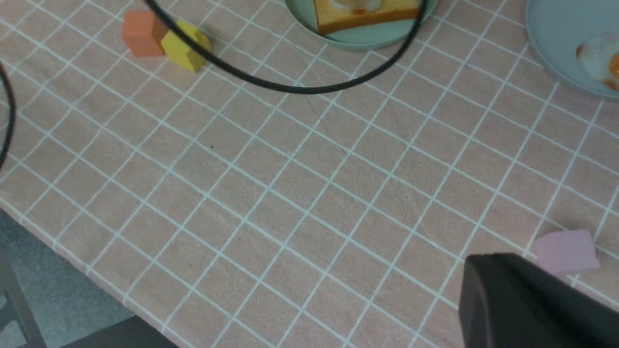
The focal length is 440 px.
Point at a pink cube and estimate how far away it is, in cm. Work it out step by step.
Location: (564, 249)
Edges: (560, 231), (570, 273)
Size in pixels = √((570 - 560)² + (273 - 231)²) = 43 px
Physical size ≈ 3.5 cm
Depth = focal length × physical size / size in pixels = 440 × 3.5 / 43 = 35.8 cm
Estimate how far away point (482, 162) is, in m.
0.447
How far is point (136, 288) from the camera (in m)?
0.418
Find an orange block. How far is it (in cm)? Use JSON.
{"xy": [145, 30], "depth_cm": 48.6}
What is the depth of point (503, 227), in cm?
42.2
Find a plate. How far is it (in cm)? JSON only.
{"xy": [373, 36], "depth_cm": 50.9}
